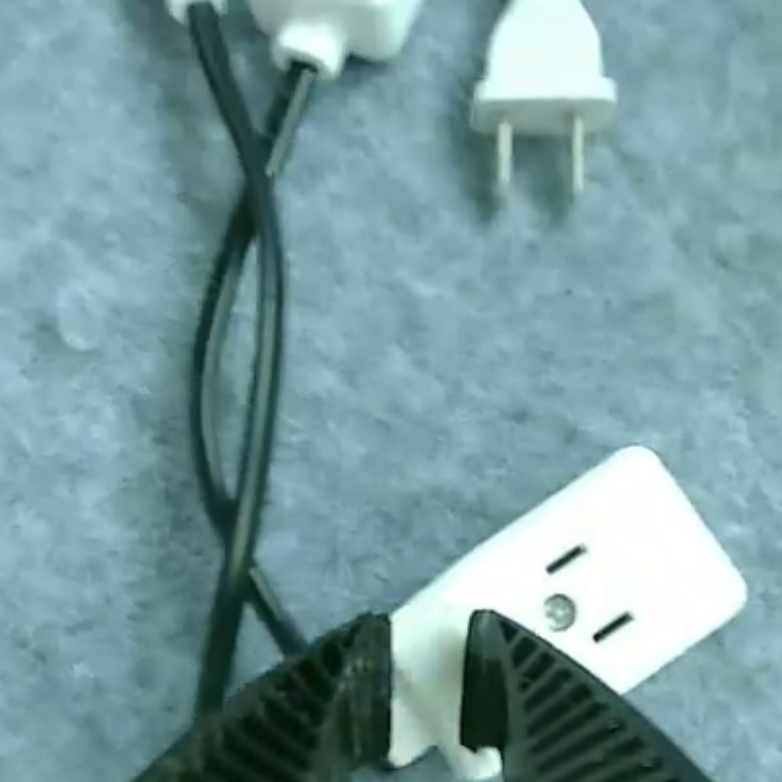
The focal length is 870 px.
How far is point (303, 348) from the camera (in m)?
0.15
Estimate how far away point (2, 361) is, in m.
0.15
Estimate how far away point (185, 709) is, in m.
0.14
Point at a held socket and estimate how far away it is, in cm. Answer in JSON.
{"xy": [581, 594], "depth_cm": 13.0}
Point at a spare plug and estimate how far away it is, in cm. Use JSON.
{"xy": [540, 76], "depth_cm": 14.4}
